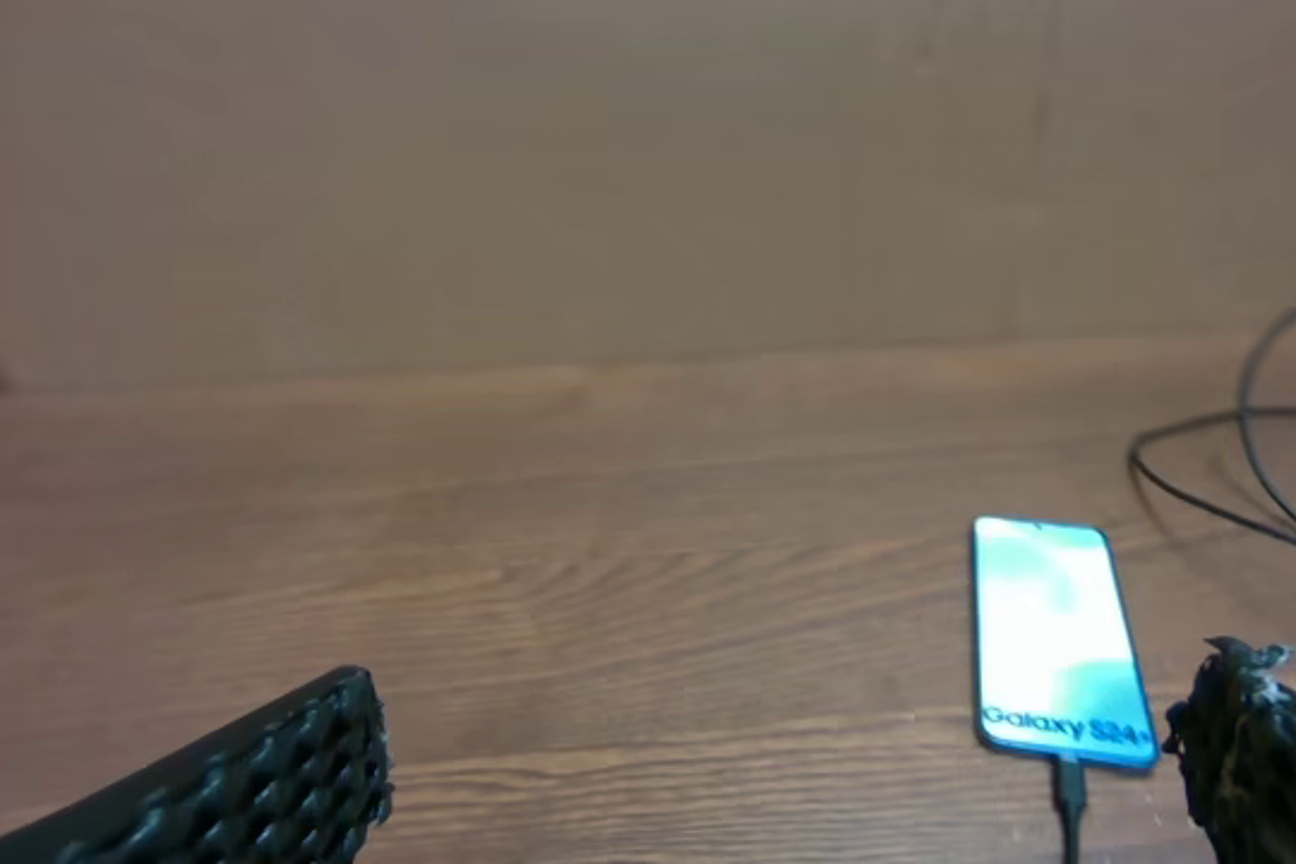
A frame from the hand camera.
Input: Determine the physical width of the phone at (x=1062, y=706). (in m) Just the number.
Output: 0.077
